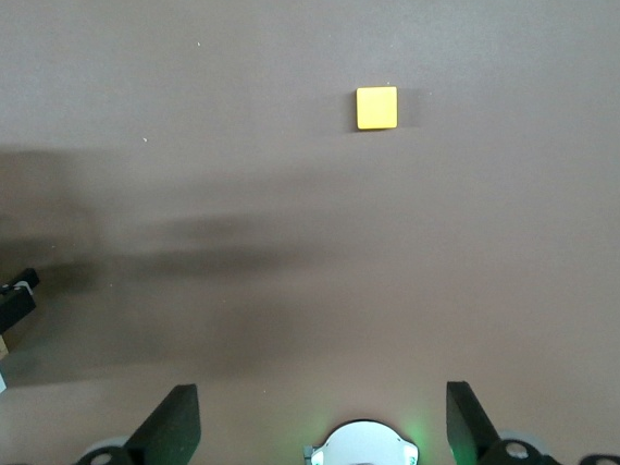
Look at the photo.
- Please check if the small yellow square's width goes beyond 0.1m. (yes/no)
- No
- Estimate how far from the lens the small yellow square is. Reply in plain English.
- Roughly 0.55m.
